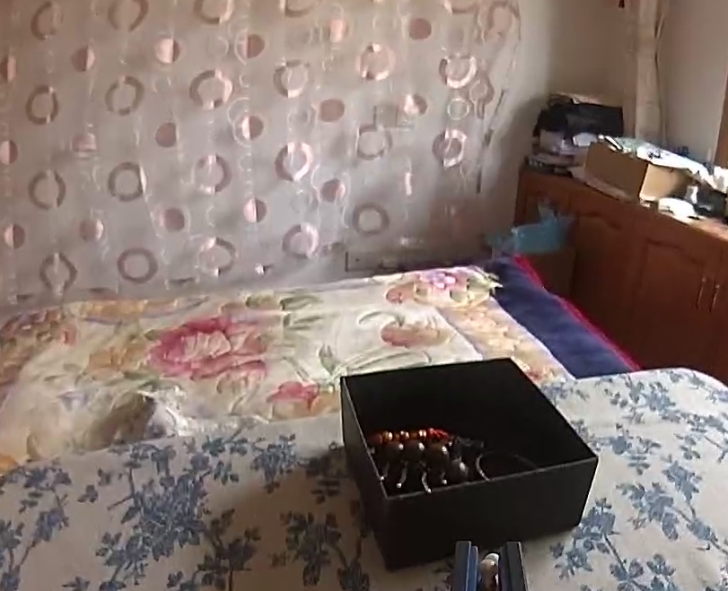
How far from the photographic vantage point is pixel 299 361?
1135mm

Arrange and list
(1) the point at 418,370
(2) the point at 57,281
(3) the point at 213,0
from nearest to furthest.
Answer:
(1) the point at 418,370 < (3) the point at 213,0 < (2) the point at 57,281

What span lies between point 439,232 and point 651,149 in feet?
3.044

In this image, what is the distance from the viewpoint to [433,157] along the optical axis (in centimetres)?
220.6

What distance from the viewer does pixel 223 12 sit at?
1.813 m

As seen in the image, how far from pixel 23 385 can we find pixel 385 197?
1.564m

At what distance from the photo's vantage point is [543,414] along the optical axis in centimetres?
34.3

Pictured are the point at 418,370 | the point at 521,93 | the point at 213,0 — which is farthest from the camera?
the point at 521,93

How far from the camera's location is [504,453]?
0.354m

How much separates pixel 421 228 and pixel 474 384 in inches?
76.37

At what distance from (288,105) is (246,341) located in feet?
3.748

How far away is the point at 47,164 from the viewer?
1.803m

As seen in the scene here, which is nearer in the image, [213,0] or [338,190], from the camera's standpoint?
[213,0]

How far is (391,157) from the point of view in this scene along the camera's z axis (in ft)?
7.138

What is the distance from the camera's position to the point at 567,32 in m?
2.161

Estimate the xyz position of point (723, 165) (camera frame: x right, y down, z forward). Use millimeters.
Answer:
(1288, -564, 1722)

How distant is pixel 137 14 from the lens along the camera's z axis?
1.724 m

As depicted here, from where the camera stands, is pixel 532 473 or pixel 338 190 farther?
pixel 338 190

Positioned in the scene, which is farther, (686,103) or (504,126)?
(504,126)

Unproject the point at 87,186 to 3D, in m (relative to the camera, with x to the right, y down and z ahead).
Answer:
(-1.050, -0.456, 1.880)

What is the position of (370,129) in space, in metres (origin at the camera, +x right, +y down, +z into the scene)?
(0.001, -0.656, 2.121)

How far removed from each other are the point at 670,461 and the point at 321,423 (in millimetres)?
274

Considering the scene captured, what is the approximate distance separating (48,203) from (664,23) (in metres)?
2.477
